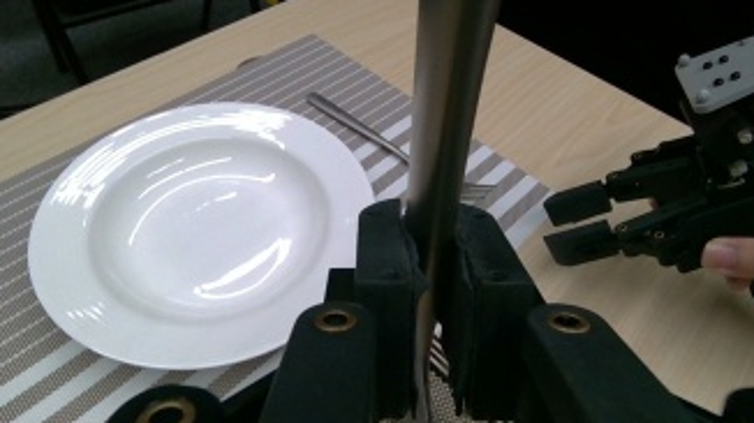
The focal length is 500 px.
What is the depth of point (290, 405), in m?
0.056
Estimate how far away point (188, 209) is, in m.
0.354
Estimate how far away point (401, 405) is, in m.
0.082
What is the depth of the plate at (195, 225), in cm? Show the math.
Physical size ~ 20.6 cm
Opposite edges: (93, 347), (297, 117)
Size in pixels = sqrt((297 - 93)**2 + (347 - 117)**2) = 307 px
Depth = focal length * physical size / size in pixels = 500 * 20.6 / 307 = 33.6 cm
